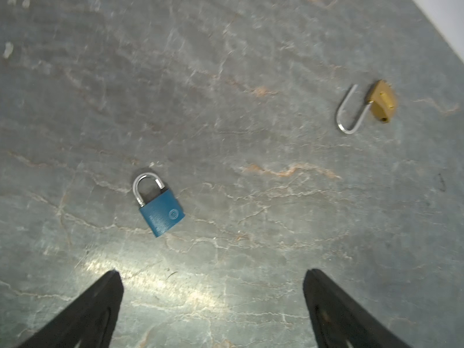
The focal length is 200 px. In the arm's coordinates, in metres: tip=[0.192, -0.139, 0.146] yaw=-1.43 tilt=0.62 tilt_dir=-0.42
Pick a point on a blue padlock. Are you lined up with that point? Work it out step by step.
Blue padlock: pixel (161, 211)
Spot straight below the gripper: (165, 228)
Gap right in the picture ≈ -0.005 m
Gap up in the picture ≈ 0.018 m
Picture right, in the arm's axes = (cos(yaw), sin(yaw)) = (cos(-1.43), sin(-1.43)) = (0.140, -0.990)
Picture up, in the arm's axes = (-sin(yaw), cos(yaw)) = (0.990, 0.140)
Move = gap right · picture right + gap up · picture up = -0.005 · (0.140, -0.990) + 0.018 · (0.990, 0.140) = (0.017, 0.007) m
New position = tip + move = (0.192, -0.139) + (0.017, 0.007) = (0.209, -0.132) m
Distance to move = √(0.017² + 0.007²) = 0.018 m
Lined up (within 0.02 m)? 0.018 < 0.02, so yes
